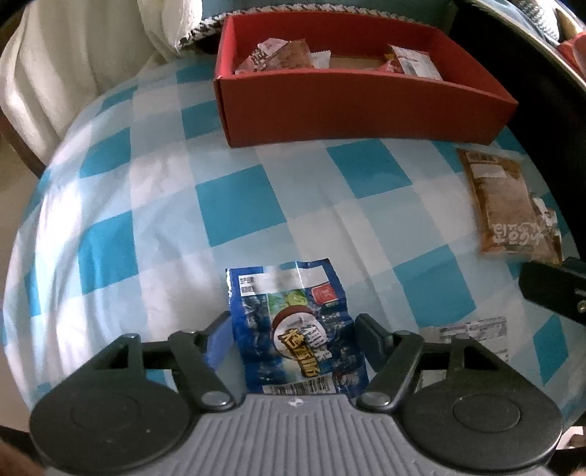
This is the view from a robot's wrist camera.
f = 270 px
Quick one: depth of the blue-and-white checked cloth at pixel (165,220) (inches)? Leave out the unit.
7.1
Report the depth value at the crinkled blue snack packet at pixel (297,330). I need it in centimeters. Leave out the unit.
13.5
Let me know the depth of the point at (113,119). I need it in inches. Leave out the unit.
8.8
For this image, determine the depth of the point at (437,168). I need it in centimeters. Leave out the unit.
21.3
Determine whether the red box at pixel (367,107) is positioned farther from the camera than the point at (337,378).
yep
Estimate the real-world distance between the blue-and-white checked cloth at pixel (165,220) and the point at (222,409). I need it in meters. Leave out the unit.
0.158
